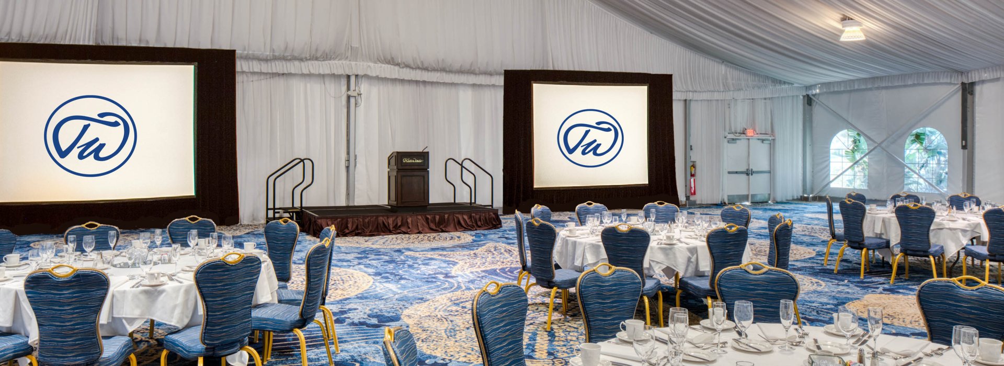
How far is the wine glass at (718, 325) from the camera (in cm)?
276.8
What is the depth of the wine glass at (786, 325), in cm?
270.1
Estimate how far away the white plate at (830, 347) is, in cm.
268.2
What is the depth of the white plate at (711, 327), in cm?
302.5
